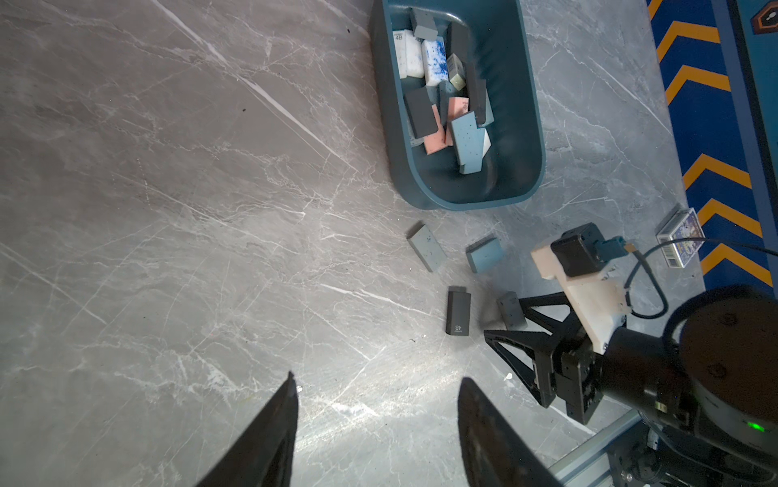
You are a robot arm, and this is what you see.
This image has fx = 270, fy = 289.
gripper approach offset of the storage box at (x=519, y=126): 263mm
the storage box at (x=519, y=126) horizontal side vs hand: Right
vertical error from the gripper's centerline to the storage box at (x=519, y=126), wrist view: Up by 55mm
